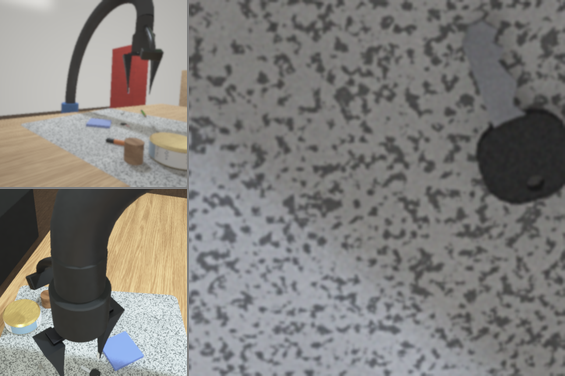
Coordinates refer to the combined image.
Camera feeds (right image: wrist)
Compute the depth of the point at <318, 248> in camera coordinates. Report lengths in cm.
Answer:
23 cm
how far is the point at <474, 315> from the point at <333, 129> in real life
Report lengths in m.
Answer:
0.06 m
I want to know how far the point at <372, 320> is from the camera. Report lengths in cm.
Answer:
24 cm
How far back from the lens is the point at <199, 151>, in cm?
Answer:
21 cm
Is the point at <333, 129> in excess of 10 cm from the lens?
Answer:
yes
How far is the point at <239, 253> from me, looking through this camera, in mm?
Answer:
226 mm
